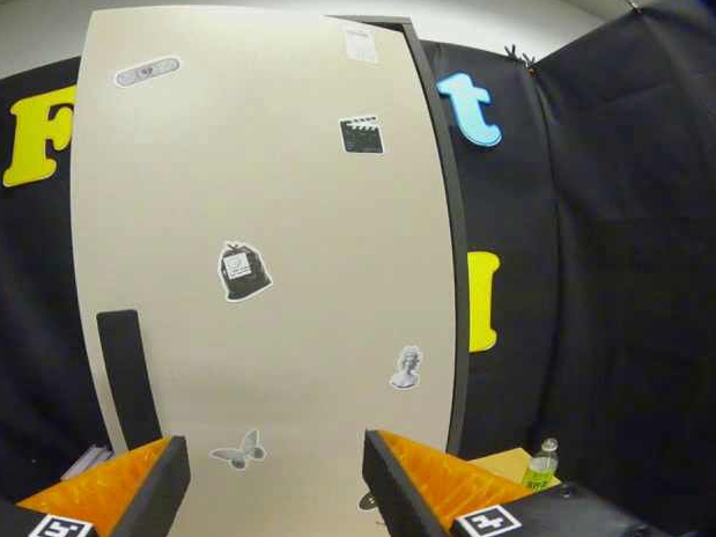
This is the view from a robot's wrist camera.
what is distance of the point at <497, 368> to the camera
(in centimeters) ~116.2 centimeters
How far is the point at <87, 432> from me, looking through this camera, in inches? ~23.8 inches
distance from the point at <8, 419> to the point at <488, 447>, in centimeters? ~148.6 centimeters
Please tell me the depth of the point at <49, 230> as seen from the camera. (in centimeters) ~61.7 centimeters
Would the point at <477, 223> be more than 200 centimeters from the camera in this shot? no
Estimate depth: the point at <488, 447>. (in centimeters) ~119.3 centimeters
